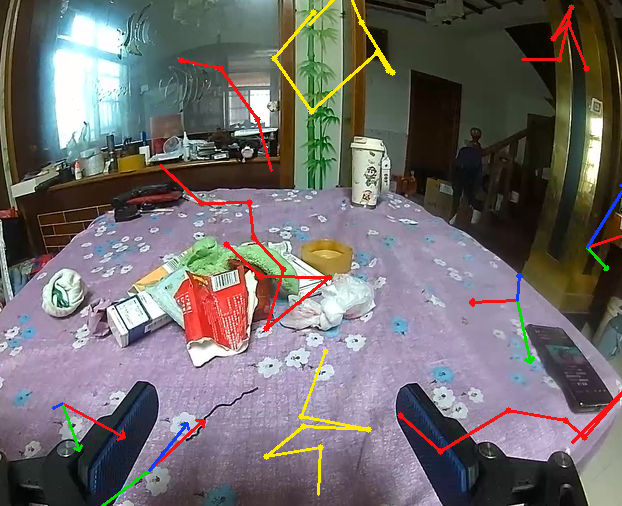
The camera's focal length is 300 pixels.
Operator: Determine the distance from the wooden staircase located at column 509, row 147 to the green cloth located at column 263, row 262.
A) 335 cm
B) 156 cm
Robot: A
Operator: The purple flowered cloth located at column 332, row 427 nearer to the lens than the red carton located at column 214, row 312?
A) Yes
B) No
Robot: A
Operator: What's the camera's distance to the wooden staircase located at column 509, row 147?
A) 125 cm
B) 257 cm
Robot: B
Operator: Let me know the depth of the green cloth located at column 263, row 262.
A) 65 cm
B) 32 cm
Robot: B
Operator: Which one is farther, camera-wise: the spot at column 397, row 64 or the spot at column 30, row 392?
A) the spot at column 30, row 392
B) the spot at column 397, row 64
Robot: B
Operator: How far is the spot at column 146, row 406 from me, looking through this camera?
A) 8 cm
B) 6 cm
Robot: A
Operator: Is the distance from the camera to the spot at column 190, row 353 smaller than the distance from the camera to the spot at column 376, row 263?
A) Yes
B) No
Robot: A
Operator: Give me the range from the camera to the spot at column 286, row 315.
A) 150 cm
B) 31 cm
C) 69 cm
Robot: B
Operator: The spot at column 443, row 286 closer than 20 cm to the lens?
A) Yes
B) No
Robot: B
